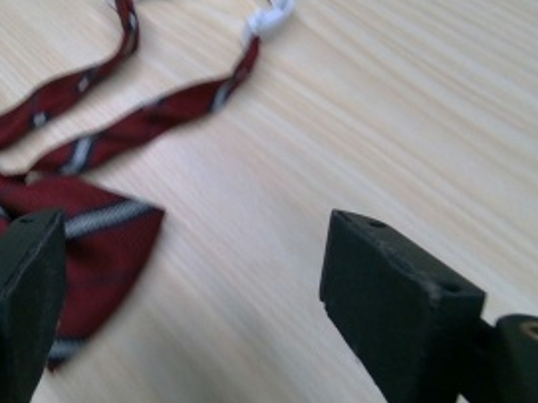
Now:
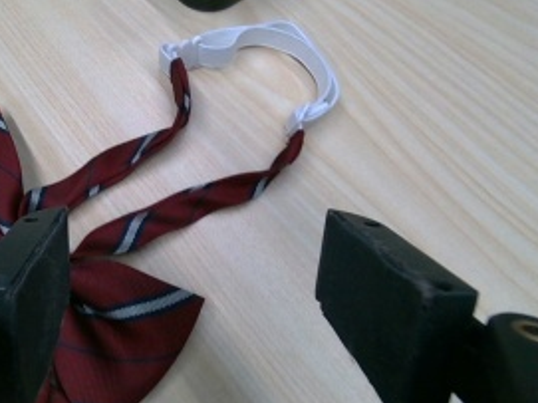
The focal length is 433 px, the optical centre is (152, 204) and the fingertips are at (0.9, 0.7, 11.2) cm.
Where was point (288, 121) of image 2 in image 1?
[243, 35]
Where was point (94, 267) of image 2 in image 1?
[40, 186]
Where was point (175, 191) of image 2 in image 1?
[127, 112]
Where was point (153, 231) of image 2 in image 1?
[106, 151]
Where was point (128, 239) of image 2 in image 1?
[78, 160]
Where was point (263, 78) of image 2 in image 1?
[214, 3]
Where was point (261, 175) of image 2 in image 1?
[217, 84]
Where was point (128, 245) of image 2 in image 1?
[78, 166]
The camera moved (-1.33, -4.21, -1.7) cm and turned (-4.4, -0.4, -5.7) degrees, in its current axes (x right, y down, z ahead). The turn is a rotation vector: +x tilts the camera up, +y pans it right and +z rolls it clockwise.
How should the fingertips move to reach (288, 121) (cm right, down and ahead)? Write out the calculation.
Same point in image 1: (243, 35)
Lens distortion: small
Without the rotation = (243, 35) rotated by (4.4, 0.4, 5.7) degrees = (268, 6)
Parallax in y = 6 − 121 = -115 px
Pixels from centre = 6 − 204 = -198 px
Depth = (focal length × move down − pixels from centre × move ahead) / parallax = (433 × (-4.21) − (-198) × (-1.7)) / (-115) = (-1822.93 − 336.6) / (-115) = -2159.53 / (-115) = 18.8 cm
Right of the camera = (x − centre x) × depth / focal length = (288 − 152) × 18.8 / 433 = 5.9 cm
Down from the camera = (y − centre y) × depth / focal length = (121 − 204) × 18.8 / 433 = -3.6 cm
From the fingertips = (right, down, depth) − fingertips = (5.9, -3.6, 18.8) − (0.9, 0.7, 11.2) = (5.0, -4.3, 7.6) cm
Between the fingers? no
